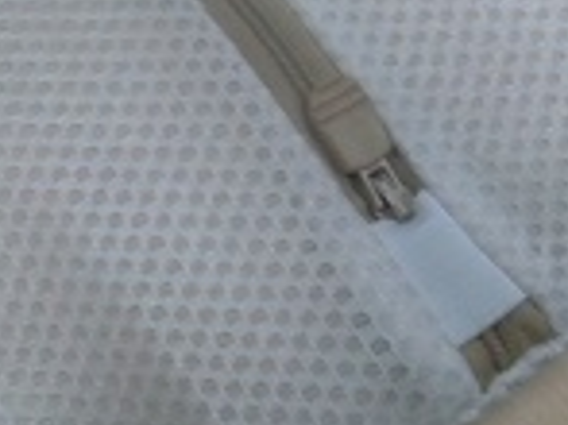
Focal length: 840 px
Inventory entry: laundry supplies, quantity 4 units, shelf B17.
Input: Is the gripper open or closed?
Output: I can't tell, as no gripper jaws are clearly visible.
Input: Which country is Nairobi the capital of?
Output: Nairobi is the capital of Kenya.
Input: Range to the zipper slider at x=361, y=152? Answer in inches.
Output: Looks like 6.0 in.
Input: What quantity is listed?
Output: 4 units
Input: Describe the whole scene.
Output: White mesh fabric with small holes fills most of the view. A beige zipper runs diagonally from the top toward the lower right, with a silver slider and a plain white strip across it near its lower end. Something beige and blurry shows in the bottom right corner.
Input: How far from the camera would you say pixel x=314, y=237 is? Answer in inches.
Output: Pixel x=314, y=237 sits about 5.9 in away.
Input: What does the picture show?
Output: A close-up of white mesh fabric with a beige zipper and a silver metal slider.
